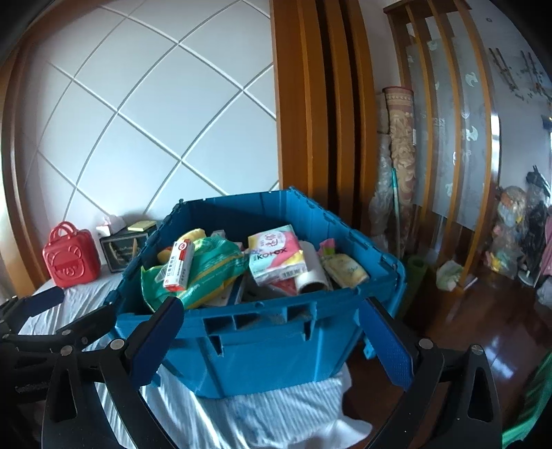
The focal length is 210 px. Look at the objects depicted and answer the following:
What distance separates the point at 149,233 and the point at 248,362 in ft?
2.416

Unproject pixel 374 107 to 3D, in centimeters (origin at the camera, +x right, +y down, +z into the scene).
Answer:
(49.9, -62.2, 81.4)

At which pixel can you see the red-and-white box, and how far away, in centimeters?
[178,266], 24.5 centimeters

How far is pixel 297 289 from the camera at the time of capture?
285mm

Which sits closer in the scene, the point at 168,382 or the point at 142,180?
the point at 168,382

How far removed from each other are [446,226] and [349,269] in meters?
1.087

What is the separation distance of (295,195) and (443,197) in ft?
3.386

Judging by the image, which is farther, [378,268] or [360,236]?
[360,236]

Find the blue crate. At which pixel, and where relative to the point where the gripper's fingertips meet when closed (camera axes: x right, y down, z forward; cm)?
(276, 345), offset (0.5, 11.7, 13.9)

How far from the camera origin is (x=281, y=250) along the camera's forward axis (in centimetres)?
28.0

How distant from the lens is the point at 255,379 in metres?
0.320

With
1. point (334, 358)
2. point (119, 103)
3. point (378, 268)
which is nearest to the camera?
point (378, 268)

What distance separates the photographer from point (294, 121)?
0.800 m

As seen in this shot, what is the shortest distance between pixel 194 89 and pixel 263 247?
0.853 m

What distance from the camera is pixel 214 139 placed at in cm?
84.7

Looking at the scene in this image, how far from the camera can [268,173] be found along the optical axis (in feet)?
3.186

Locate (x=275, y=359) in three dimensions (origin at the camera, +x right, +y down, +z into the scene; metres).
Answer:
(0.006, 0.192, 0.290)

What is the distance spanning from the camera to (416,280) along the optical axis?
42.75 inches

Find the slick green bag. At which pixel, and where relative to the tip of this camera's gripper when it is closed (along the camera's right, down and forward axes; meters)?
[210,269], offset (-0.076, 0.006, 0.125)

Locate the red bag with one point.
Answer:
[71, 261]

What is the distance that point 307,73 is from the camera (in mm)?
689
